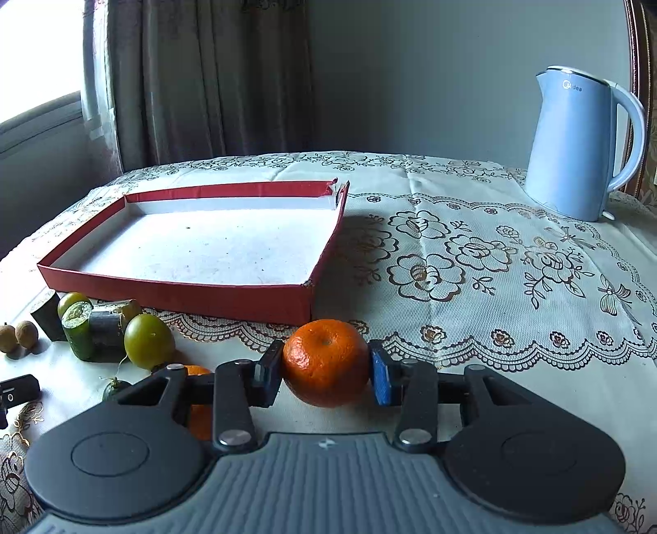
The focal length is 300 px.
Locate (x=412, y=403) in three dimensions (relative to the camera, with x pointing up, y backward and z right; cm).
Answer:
(-3.3, -7.1, 2.2)

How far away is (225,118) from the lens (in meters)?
0.884

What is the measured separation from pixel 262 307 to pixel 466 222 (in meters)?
0.255

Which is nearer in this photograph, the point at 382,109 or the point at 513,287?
the point at 513,287

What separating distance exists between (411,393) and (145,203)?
429mm

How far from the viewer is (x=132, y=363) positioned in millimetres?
177

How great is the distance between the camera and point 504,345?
179mm

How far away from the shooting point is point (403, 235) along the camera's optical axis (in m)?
0.299

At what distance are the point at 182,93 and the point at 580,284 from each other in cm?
98.8

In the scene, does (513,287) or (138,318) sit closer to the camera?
(138,318)

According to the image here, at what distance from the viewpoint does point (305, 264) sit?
0.264m

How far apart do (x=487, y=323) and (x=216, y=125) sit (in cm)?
95.7

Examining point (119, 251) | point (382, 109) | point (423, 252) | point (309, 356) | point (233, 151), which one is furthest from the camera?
point (382, 109)

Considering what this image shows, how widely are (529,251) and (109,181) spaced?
38.06 inches

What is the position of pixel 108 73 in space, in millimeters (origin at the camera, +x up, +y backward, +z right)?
(521, -519, -565)

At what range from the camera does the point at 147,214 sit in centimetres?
37.9

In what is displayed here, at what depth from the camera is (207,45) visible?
70.0 centimetres

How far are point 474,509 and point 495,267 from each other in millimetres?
256

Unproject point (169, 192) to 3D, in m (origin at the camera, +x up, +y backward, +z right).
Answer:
(0.108, -0.365, -0.208)

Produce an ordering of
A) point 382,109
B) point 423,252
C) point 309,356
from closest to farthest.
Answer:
1. point 309,356
2. point 423,252
3. point 382,109

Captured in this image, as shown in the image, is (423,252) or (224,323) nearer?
(224,323)

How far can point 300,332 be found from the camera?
126mm

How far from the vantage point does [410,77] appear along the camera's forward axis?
3.017 feet
